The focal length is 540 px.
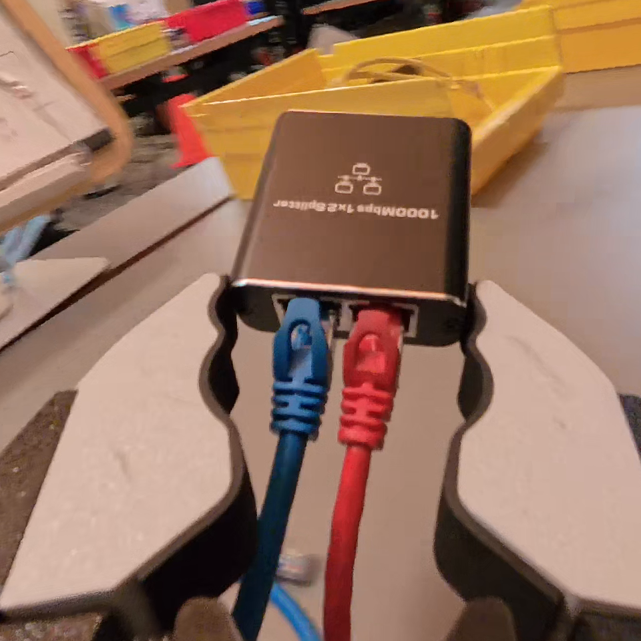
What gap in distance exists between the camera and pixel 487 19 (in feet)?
1.668

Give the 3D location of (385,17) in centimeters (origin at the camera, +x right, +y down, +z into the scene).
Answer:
(40.3, -181.9, 323.5)

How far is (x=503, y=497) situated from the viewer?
7.1 centimetres

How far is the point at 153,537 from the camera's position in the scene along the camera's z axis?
0.068 m

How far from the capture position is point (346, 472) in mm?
105

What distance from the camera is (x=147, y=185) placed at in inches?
140.93

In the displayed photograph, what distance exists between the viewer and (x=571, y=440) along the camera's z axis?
7.9 cm

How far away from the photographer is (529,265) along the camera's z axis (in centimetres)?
33.1

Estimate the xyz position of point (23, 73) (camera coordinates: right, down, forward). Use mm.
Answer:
(-232, -194, 440)

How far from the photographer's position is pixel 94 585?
6.3 cm

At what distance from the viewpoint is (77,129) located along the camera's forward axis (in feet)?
1.474

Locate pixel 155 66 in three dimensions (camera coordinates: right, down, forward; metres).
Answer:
(-0.538, -0.838, 1.822)
